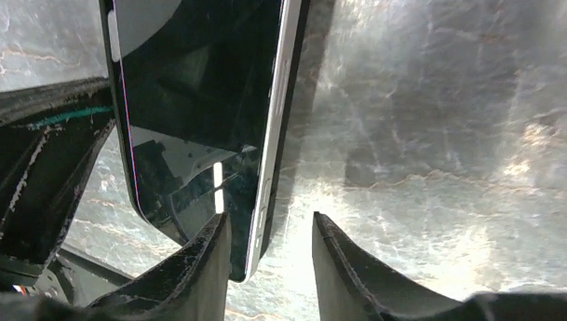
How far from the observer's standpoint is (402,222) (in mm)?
151

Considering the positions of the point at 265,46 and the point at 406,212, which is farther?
the point at 406,212

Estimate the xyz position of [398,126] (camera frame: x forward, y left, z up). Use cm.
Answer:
(13.1, -3.7, 1.1)

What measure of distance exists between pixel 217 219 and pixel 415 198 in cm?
7.0

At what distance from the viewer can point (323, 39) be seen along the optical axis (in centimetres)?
12.7

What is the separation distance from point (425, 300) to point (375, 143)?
7.5cm

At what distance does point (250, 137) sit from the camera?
144 millimetres

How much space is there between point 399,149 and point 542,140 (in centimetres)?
4.0

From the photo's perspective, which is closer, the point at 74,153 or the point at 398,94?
the point at 398,94

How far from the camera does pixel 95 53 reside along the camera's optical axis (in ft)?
0.579

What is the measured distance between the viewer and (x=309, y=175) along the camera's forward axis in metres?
0.159

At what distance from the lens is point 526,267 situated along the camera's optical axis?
0.137 meters

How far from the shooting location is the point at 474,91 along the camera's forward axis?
0.378 ft

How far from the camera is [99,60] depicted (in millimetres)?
179

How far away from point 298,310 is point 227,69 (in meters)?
0.138

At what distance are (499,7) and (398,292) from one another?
76 millimetres

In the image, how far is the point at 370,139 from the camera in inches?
5.44

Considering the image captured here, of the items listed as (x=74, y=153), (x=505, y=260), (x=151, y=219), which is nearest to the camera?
(x=505, y=260)

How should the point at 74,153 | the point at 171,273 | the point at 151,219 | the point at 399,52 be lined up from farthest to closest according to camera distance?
the point at 151,219
the point at 74,153
the point at 399,52
the point at 171,273

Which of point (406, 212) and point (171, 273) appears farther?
point (406, 212)

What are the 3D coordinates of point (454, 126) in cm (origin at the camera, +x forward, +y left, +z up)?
(12.3, -5.2, 1.0)

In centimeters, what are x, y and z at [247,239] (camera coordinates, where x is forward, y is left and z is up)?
(17.0, 1.5, -3.4)

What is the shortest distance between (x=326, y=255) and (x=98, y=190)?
0.180 meters
